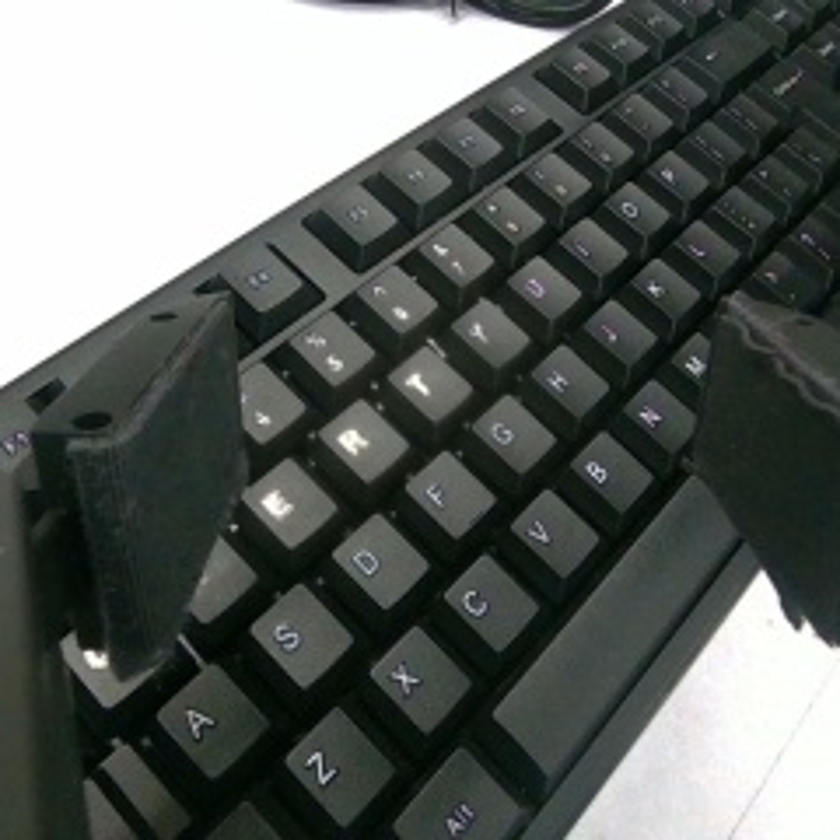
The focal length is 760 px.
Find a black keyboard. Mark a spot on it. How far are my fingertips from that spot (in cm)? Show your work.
Where the fingertips would meet: pixel (453, 387), depth ≈ 10.8 cm
Black keyboard: pixel (477, 572), depth ≈ 13.8 cm
Forward = object depth − fingertip depth = 13.8 − 10.8 = 3.0 cm
Right of the fingertips ≈ 0.6 cm
Down from the fingertips ≈ 3.2 cm
Total distance = √(forward² + right² + down²) = √(3.0² + 0.6² + 3.2²) = 4.4 cm
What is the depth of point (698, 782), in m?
0.147
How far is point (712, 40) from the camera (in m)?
0.224
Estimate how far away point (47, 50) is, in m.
0.207
